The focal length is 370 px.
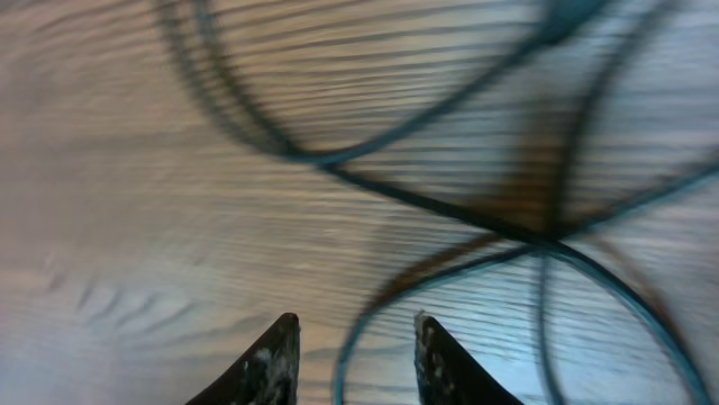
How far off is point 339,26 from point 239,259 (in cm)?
11.3

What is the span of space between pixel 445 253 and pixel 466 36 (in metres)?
0.07

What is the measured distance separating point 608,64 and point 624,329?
0.08m

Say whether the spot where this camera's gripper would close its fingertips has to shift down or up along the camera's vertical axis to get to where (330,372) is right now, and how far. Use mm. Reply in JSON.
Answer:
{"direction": "down", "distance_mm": 45}

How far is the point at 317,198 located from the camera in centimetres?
14.8

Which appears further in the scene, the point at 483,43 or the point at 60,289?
the point at 60,289

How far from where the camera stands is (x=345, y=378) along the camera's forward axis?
16.6 centimetres

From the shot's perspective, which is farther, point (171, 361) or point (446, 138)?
point (171, 361)

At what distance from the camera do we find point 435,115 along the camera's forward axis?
0.397ft

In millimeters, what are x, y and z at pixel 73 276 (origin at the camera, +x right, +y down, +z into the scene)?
(-195, 50, 246)

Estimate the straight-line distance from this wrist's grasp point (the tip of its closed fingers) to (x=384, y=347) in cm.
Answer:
6.4

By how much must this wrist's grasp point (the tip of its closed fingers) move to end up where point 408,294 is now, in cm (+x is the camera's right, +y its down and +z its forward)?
(2.0, 0.2, 4.7)

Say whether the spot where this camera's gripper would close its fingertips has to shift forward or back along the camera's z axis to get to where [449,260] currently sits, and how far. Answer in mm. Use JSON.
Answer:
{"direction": "forward", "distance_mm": 36}

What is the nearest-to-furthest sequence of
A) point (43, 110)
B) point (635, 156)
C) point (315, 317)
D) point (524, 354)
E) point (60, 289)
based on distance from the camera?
point (635, 156)
point (524, 354)
point (315, 317)
point (43, 110)
point (60, 289)

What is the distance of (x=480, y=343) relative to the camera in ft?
0.44

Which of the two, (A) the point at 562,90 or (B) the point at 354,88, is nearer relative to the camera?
(A) the point at 562,90

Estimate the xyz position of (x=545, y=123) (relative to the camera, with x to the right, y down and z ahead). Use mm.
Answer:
(55, -24, 108)

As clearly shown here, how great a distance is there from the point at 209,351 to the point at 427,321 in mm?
163

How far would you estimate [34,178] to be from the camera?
0.24m

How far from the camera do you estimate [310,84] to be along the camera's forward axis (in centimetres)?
13.7

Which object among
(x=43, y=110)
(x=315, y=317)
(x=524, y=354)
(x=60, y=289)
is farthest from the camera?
(x=60, y=289)

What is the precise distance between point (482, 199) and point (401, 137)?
3.5 centimetres

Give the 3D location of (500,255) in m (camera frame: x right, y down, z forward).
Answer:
(0.047, 0.018, 0.123)

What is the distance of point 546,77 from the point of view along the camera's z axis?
0.10 m

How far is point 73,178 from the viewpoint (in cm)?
21.8

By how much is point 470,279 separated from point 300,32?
0.11 m

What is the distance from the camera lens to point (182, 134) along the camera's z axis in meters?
0.17
